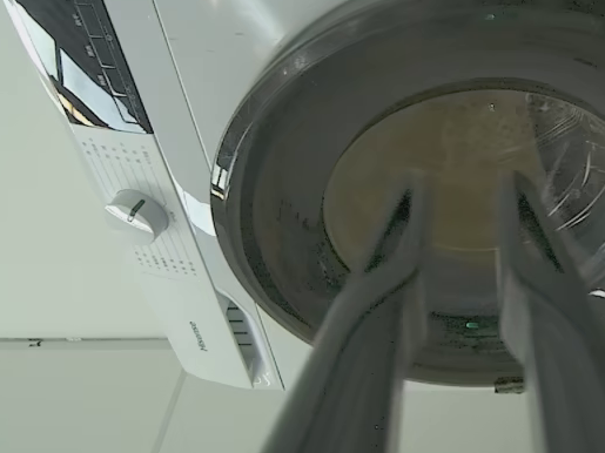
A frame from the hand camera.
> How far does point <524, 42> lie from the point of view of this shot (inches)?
~14.0 inches.
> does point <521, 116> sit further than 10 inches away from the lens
Yes.
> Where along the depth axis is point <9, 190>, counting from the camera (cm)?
~144.3 centimetres.
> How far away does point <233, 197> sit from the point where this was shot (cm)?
~49.7 centimetres.
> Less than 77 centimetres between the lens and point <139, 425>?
No.
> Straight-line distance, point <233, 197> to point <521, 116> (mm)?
~249 millimetres.
